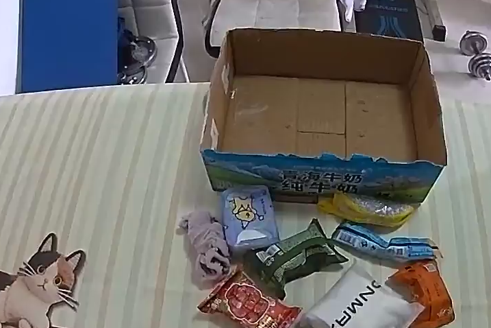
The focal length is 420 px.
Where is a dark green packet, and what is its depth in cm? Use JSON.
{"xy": [293, 262], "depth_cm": 58.3}
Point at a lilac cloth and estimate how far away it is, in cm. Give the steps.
Pixel: (207, 248)
Edges: (195, 208), (215, 286)
Apparent size = sqrt((215 - 195)^2 + (286 - 208)^2) = 81 px
Real size ≈ 11.9 cm
Depth = focal length * real size / apparent size = 420 * 11.9 / 81 = 61.7 cm
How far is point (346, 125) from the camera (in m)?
0.665
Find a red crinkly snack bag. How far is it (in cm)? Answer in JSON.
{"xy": [252, 310], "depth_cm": 55.2}
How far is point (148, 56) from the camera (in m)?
1.134
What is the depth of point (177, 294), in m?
0.563
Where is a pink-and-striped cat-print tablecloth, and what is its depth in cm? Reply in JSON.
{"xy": [2, 176], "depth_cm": 64.1}
